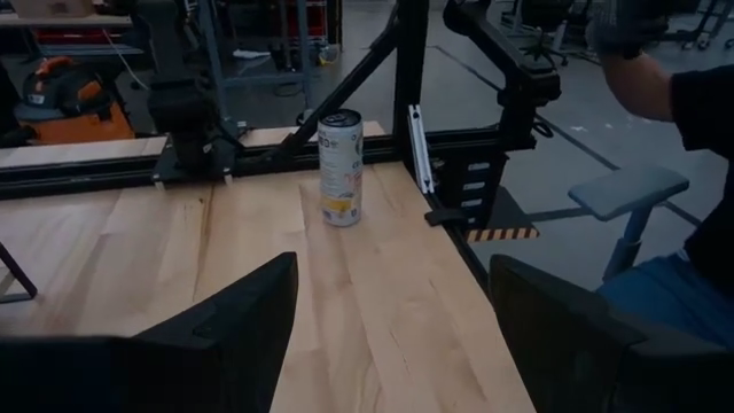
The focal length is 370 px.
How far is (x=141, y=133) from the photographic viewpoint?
2.340 m

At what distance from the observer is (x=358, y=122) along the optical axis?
1.501 feet

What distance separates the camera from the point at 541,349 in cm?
8.2

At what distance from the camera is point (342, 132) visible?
449 mm

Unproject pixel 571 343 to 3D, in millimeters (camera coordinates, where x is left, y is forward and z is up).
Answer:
(-40, 72, -26)

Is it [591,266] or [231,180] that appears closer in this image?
[231,180]

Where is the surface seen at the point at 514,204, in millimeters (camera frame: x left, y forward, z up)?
(-769, 1970, 28)

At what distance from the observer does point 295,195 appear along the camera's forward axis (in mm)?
601

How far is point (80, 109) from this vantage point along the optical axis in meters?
1.931

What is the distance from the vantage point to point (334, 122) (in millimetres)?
457

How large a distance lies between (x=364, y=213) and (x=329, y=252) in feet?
0.329

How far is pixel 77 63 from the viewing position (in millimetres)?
2076

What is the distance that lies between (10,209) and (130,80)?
2797 millimetres

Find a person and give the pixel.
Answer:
(707, 115)

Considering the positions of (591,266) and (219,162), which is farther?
(591,266)

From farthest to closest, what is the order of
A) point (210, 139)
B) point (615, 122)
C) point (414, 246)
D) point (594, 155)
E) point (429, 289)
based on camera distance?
point (615, 122)
point (594, 155)
point (210, 139)
point (414, 246)
point (429, 289)

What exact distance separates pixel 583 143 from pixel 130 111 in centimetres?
318.7

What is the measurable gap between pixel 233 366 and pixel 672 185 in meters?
0.943
